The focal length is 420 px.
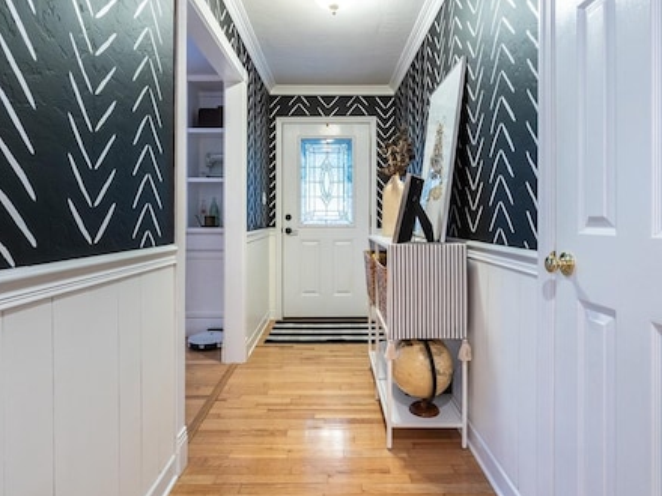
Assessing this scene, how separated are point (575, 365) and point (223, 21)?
236 centimetres

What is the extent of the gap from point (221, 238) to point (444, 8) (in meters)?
2.54

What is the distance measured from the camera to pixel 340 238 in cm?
425

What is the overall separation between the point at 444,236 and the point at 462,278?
0.30 m

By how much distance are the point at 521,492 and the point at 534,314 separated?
599 millimetres

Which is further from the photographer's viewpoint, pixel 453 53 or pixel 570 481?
pixel 453 53

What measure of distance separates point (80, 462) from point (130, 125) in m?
0.92

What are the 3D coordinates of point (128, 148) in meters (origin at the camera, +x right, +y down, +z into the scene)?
(-0.61, -0.31, 1.25)

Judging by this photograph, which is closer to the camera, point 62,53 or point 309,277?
point 62,53

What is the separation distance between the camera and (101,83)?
3.57 feet

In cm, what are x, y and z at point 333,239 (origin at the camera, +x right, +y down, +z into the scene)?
(2, -9, 424)

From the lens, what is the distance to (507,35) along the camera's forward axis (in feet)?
4.80

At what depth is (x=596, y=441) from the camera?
3.46 feet

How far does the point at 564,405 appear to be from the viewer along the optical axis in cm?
118

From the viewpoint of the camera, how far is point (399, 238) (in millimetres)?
1913

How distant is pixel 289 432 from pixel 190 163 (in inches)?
108

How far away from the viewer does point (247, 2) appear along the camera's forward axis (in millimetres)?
2473

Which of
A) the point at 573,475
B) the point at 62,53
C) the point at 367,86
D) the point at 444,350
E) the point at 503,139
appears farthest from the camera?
the point at 367,86

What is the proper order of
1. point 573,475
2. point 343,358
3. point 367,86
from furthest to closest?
point 367,86, point 343,358, point 573,475

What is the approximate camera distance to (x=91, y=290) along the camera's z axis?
41.6 inches

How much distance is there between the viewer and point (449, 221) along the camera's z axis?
7.07ft

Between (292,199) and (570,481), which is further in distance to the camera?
(292,199)

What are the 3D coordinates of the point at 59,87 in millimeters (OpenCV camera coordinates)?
(-611, -361, 915)
